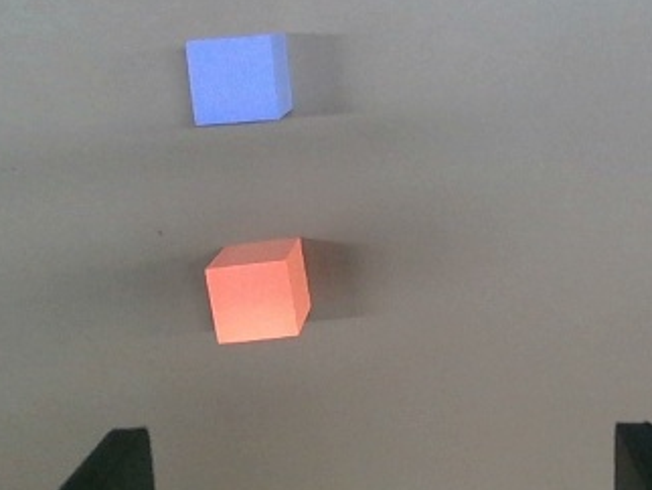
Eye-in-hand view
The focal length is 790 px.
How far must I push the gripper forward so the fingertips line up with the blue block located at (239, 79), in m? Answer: Around 0.397 metres.
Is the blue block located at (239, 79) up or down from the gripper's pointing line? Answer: Up.
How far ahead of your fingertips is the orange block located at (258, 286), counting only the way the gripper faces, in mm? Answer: Around 411 millimetres.
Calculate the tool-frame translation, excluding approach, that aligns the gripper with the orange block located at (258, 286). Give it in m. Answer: Left 0.117 metres / down 0.087 metres.
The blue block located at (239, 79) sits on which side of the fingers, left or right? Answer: Left.
